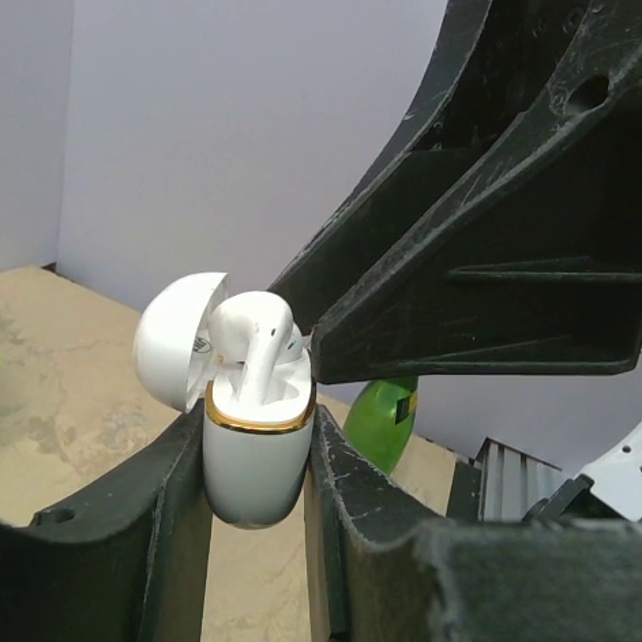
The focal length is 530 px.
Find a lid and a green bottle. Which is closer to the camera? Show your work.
Lid: pixel (173, 353), depth ≈ 10.3 cm
Green bottle: pixel (379, 425), depth ≈ 52.6 cm
Compare the depths: 10.3 < 52.6
Answer: lid
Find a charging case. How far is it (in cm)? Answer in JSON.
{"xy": [255, 449], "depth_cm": 9.9}
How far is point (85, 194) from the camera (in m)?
0.831
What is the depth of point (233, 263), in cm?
76.3
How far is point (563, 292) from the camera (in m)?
0.124
